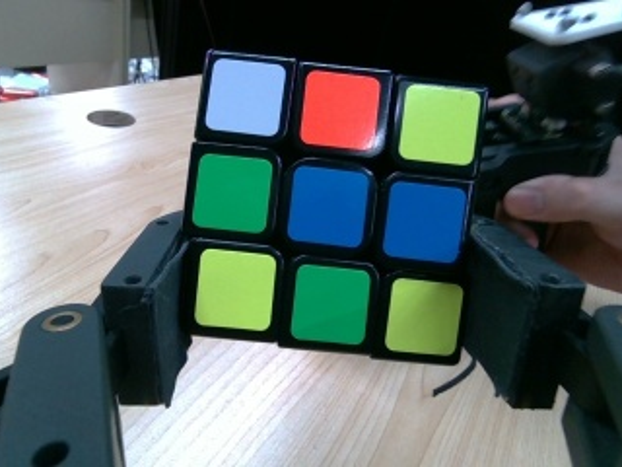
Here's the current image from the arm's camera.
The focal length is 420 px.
(1) Please identify which of the spot at pixel (543, 47) and the spot at pixel (504, 347) is nearest the camera.
Solution: spot at pixel (504, 347)
(2) The spot at pixel (595, 127) is how far from the spot at pixel (245, 261)? I need it in m. Roughly is fine. Digits only.
Solution: 0.22
(3) the depth at the spot at pixel (595, 127)? I need it in m. Roughly is fine. Digits only.
Solution: 0.22
(4) what is distance of the spot at pixel (580, 405) to the camera
I need it in m. Roughly is fine. Digits only.
Solution: 0.06
(5) Verify: the spot at pixel (61, 111) has smaller depth from the camera than the spot at pixel (245, 261).
Solution: Nope
